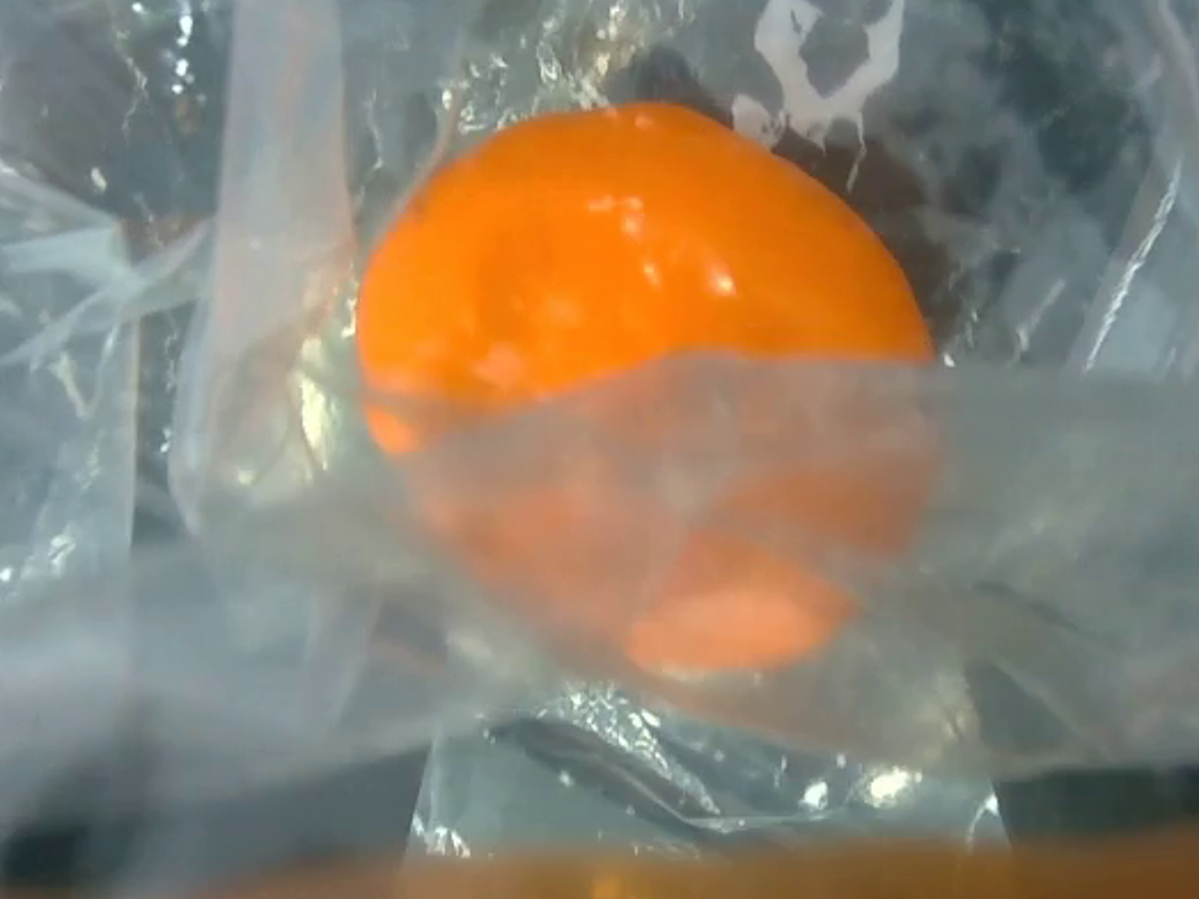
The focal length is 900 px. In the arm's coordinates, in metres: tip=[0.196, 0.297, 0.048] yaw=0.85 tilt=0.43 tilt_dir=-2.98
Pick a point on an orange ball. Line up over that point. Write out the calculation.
Orange ball: pixel (599, 241)
Where the gripper would land: (766, 468)
Error right in the picture ≈ -0.012 m
Error up in the picture ≈ 0.060 m
Picture right, in the arm's axes = (cos(yaw), sin(yaw)) = (cos(0.85), sin(0.85)) = (0.660, 0.751)
Picture up, in the arm's axes = (-sin(yaw), cos(yaw)) = (-0.751, 0.660)
Move = error right * picture right + error up * picture up = -0.012 * (0.660, 0.751) + 0.060 * (-0.751, 0.660) = (-0.053, 0.031) m
New position = tip + move = (0.196, 0.297) + (-0.053, 0.031) = (0.143, 0.328) m
Distance to move = sqrt((-0.053)^2 + 0.031^2) = 0.061 m
Lined up before moving (within 0.02 m)? 0.061 >= 0.02, so no
